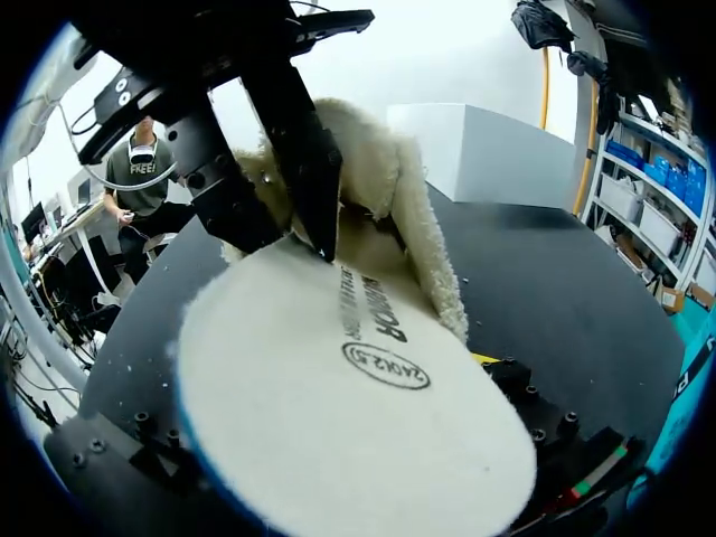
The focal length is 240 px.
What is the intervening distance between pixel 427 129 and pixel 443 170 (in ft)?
0.293

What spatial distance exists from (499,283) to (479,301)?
3.4 centimetres

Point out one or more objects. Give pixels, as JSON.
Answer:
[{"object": "insole", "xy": [358, 392]}]

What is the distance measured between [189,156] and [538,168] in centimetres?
43.9

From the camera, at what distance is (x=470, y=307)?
151 millimetres

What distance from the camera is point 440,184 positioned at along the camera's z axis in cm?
33.5

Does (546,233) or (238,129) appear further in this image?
(238,129)

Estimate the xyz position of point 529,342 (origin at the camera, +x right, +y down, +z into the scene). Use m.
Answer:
(0.113, 0.051, 0.120)

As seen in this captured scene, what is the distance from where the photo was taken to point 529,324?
13.2 cm

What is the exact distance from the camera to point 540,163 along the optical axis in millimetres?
276

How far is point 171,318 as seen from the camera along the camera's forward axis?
135mm

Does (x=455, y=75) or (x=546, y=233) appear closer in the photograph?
(x=546, y=233)

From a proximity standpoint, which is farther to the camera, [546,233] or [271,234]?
[546,233]

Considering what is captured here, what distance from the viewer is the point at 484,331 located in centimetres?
13.3

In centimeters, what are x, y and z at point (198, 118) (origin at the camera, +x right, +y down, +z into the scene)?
(-5.8, -5.3, 5.6)

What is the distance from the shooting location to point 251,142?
3.829 ft

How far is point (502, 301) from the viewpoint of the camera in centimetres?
15.3

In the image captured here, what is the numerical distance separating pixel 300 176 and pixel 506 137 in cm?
32.5
